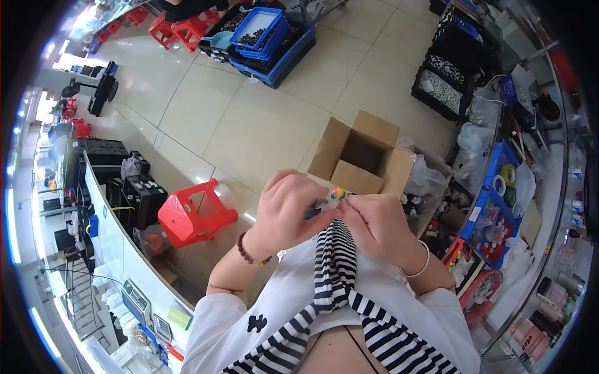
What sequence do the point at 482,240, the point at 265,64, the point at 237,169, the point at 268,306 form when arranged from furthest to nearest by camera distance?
the point at 237,169, the point at 265,64, the point at 482,240, the point at 268,306

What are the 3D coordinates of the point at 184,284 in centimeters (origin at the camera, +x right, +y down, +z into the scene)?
(-119.4, 87.0, 146.2)

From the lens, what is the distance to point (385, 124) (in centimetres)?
94.7

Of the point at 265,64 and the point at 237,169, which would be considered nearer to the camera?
the point at 265,64

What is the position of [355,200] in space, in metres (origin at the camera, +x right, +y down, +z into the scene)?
(0.056, 0.004, 0.211)

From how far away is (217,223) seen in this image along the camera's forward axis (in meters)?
1.201

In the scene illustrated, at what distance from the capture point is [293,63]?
120.1 cm

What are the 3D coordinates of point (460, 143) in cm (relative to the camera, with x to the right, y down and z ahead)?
(109.1, -37.8, 99.3)

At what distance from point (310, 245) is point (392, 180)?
2.496 ft

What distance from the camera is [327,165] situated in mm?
981

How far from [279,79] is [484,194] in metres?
1.494

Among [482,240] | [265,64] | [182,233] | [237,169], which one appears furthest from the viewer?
[237,169]

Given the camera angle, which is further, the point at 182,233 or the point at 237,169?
the point at 237,169

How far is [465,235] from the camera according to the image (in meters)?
0.626

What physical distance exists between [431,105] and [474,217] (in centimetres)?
107.9

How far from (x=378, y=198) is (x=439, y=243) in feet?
3.825

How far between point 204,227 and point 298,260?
1036mm

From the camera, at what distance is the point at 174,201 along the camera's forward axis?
98.8 centimetres

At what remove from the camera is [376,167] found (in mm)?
1110

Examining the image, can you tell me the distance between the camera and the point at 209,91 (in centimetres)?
135.7

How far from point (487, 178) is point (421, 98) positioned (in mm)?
941

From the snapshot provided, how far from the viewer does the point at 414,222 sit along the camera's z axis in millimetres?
1126
